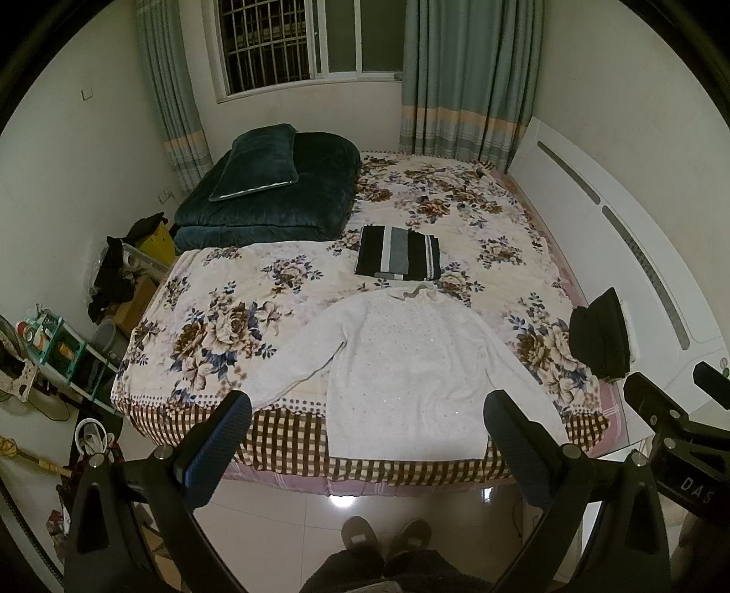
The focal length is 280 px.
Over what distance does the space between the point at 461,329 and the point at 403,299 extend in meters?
0.21

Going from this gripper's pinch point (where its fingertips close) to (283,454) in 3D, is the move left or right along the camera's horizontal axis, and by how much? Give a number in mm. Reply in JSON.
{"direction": "left", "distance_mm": 215}

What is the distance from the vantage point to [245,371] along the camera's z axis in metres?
0.74

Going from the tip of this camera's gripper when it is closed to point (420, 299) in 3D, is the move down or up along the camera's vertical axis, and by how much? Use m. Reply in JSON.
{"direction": "up", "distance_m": 0.060}

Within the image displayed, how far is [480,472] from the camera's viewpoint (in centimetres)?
59.0

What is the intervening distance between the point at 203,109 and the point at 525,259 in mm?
2345

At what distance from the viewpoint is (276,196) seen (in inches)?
41.04

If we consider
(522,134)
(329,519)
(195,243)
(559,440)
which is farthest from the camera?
(522,134)

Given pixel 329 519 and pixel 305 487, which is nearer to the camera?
pixel 305 487

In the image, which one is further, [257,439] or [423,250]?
[423,250]

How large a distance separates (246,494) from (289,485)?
1.478ft

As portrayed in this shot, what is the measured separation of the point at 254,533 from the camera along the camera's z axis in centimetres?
78.3

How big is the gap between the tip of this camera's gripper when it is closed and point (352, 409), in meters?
0.59

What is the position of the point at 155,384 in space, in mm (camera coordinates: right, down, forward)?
(-701, 253, 707)

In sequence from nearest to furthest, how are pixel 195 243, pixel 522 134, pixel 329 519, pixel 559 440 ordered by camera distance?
pixel 559 440 → pixel 329 519 → pixel 195 243 → pixel 522 134

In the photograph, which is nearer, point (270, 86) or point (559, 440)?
point (559, 440)

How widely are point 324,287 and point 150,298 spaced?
1326 millimetres

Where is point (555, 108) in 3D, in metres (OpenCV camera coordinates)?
(1.094, -1.153, 1.026)

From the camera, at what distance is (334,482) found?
62.1 centimetres

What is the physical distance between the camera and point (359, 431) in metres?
0.65

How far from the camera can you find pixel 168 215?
1.81 m

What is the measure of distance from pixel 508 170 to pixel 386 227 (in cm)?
125.9

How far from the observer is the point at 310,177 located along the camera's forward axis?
1090 mm

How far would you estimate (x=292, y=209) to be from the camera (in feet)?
3.37

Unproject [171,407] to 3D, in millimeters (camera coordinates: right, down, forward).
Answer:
(-598, 303, 664)

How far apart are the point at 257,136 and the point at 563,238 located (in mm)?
1653

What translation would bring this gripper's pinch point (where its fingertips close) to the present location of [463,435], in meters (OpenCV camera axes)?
(0.245, 0.288, 0.497)
